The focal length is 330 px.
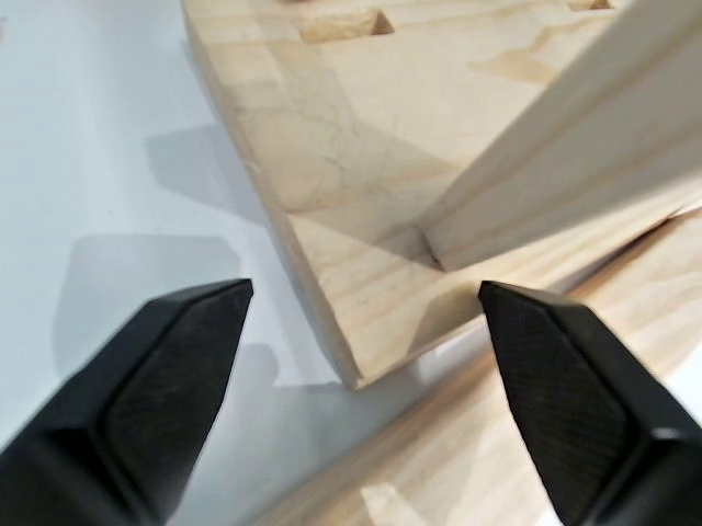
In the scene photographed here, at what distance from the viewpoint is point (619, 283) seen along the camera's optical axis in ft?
0.425

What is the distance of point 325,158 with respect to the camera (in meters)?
0.104

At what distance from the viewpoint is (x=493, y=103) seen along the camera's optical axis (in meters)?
0.130

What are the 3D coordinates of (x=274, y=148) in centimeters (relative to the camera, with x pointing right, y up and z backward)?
(-2.5, 4.0, -10.1)

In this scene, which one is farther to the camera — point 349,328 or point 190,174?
point 190,174

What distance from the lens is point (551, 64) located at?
0.485 feet

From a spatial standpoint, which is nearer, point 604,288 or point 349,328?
point 349,328

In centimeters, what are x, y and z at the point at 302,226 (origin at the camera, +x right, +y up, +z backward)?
(-1.5, 1.5, -9.6)

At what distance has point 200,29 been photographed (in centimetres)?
11.0

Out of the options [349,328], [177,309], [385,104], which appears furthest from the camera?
[385,104]

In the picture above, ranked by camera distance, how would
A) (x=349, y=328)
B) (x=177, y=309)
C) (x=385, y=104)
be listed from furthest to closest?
(x=385, y=104) > (x=349, y=328) > (x=177, y=309)

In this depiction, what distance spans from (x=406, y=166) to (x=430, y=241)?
0.093 ft

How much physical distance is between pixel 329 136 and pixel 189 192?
57 millimetres

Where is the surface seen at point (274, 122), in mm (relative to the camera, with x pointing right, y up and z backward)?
(-25, 49, -104)

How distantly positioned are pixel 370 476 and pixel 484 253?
0.229 ft

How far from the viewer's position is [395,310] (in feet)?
0.308

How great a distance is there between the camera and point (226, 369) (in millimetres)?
84

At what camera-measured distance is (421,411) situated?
0.110 meters

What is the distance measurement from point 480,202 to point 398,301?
0.035 metres

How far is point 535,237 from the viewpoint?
0.067 metres

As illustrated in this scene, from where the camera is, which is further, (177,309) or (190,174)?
(190,174)

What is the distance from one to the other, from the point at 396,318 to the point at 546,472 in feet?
0.155

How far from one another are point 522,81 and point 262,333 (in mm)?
145
